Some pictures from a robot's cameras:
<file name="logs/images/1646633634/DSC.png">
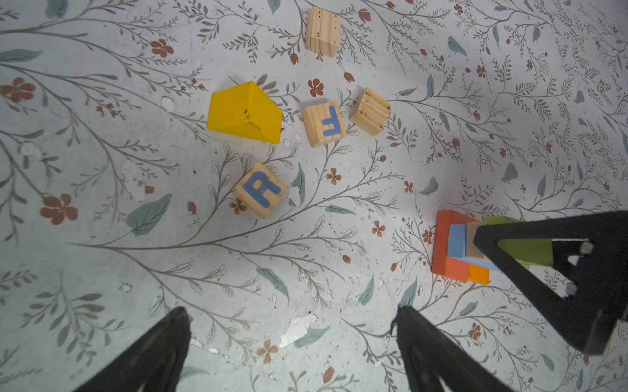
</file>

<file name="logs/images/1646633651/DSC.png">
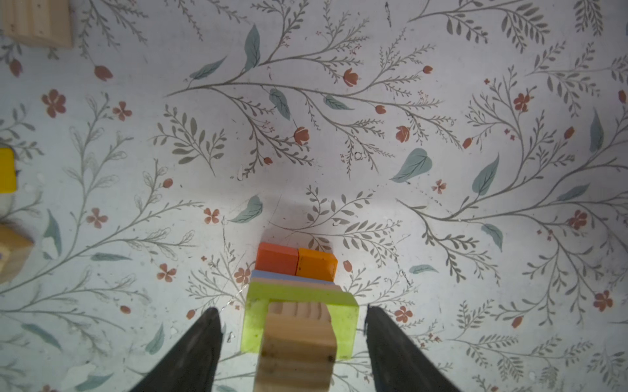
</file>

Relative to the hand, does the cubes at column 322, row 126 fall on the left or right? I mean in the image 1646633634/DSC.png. right
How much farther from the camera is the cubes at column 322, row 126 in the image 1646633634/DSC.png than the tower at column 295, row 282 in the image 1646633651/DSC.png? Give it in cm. 4.9 cm
